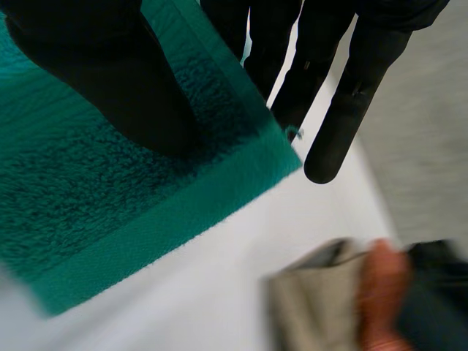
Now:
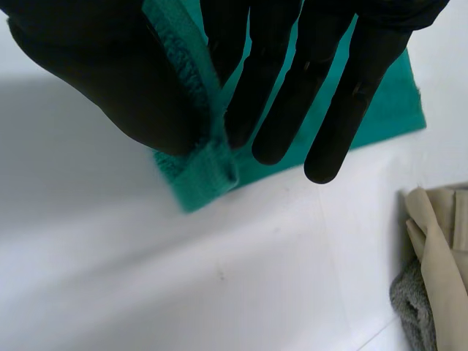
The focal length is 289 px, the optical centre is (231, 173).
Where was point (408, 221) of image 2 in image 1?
[276, 314]
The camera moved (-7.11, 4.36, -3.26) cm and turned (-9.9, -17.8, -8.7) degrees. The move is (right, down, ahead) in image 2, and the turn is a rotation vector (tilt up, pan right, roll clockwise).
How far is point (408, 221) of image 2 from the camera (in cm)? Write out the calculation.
Same point in image 1: (276, 314)
Lens distortion: small
With the camera's turn undone = (276, 314) rotated by (9.9, 17.8, 8.7) degrees = (349, 278)
Shift in x = 349 - 408 = -59 px
Pixels from centre = 349 - 231 = 118 px
Depth = (focal length · move right - pixels from centre · move ahead) / shift = (289 · (-7.11) - 118 · (-3.26)) / (-59) = (-2054.79 - (-384.68)) / (-59) = -1670.11 / (-59) = 28.3 cm
